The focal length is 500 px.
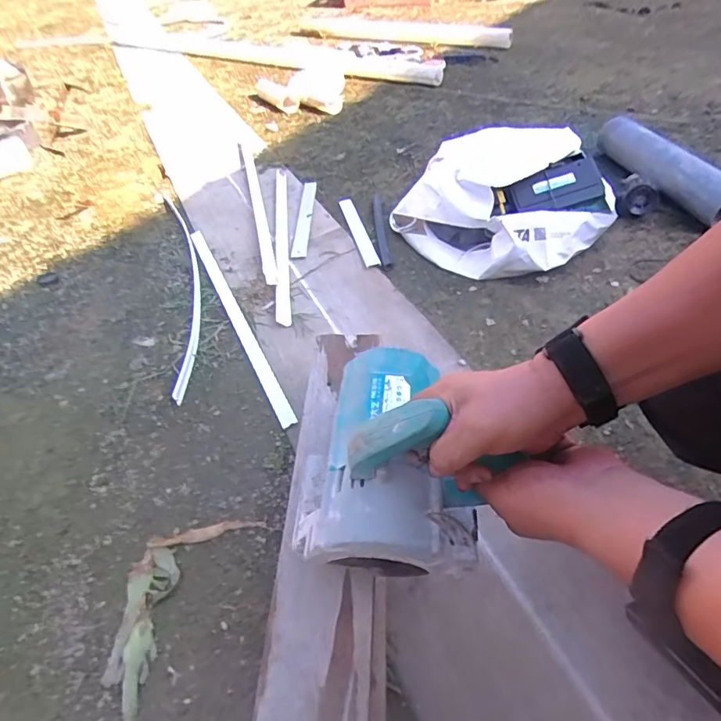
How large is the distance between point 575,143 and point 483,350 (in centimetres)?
46.3

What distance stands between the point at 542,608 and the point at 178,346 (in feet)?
2.198

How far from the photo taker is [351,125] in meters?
1.528

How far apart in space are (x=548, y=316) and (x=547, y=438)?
53.1 centimetres

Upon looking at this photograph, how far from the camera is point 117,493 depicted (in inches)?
25.87

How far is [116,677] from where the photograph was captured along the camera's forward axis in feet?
1.653

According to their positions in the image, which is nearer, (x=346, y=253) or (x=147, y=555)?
(x=147, y=555)

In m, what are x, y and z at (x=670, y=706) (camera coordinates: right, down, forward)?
(0.278, 0.311, 0.451)

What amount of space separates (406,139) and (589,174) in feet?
1.971

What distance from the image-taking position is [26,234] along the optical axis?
3.857ft

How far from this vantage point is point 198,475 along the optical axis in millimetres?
669

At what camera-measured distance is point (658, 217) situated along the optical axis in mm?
993

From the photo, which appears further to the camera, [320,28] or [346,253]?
[320,28]

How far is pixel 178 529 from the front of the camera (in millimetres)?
616

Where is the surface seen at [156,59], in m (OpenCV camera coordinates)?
(-0.955, -1.408, 2.348)

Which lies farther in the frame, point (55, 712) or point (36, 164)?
point (36, 164)

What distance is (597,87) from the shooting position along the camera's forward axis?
1494mm

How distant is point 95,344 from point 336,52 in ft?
5.361

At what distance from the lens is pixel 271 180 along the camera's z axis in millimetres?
1287

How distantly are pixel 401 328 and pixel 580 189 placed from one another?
0.433 metres

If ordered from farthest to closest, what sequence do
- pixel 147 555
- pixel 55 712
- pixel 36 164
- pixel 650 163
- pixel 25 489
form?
pixel 36 164 → pixel 650 163 → pixel 25 489 → pixel 147 555 → pixel 55 712

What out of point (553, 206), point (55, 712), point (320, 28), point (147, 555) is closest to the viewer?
point (55, 712)

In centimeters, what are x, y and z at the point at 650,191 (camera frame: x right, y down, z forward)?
(56.7, -33.1, 98.4)
